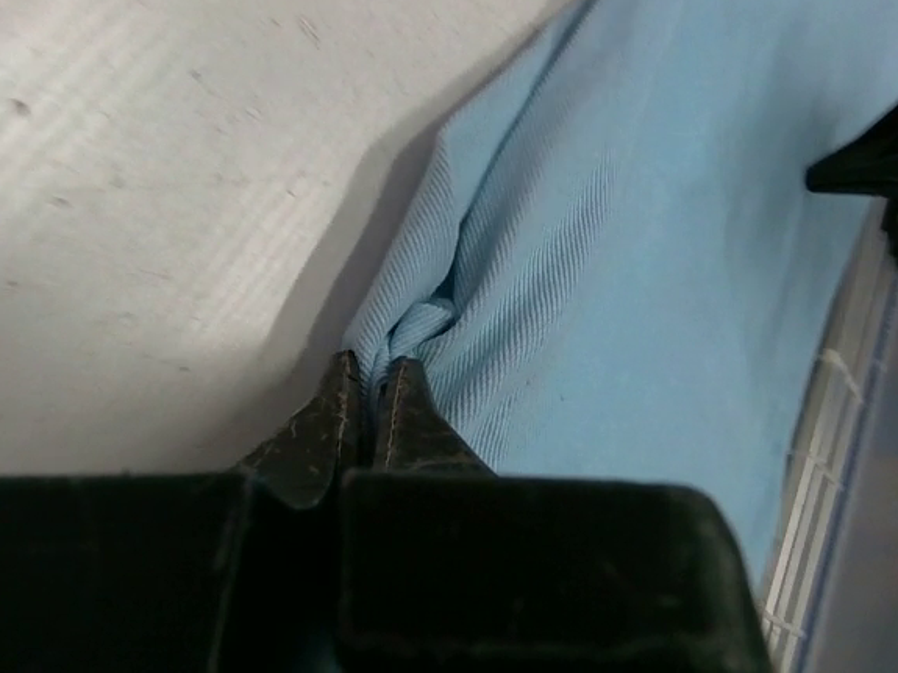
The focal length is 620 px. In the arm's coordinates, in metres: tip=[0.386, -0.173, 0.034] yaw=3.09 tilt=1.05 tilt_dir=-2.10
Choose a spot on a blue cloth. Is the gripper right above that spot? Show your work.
Blue cloth: pixel (620, 236)
Where the gripper would land: (343, 366)
Gap right in the image ≈ 0.118 m
Gap up in the image ≈ 0.041 m
Image right, in the arm's axes = (cos(yaw), sin(yaw)) = (cos(3.09), sin(3.09)) = (-0.999, 0.052)
Image up, in the arm's axes = (-sin(yaw), cos(yaw)) = (-0.052, -0.999)
Move = gap right × image right + gap up × image up = 0.118 × (-0.999, 0.052) + 0.041 × (-0.052, -0.999) = (-0.120, -0.035) m
New position = tip + move = (0.386, -0.173) + (-0.120, -0.035) = (0.266, -0.208) m
Distance to move = √((-0.120)² + (-0.035)²) = 0.125 m
Lined up (within 0.02 m)? 0.125 ≥ 0.02, so no
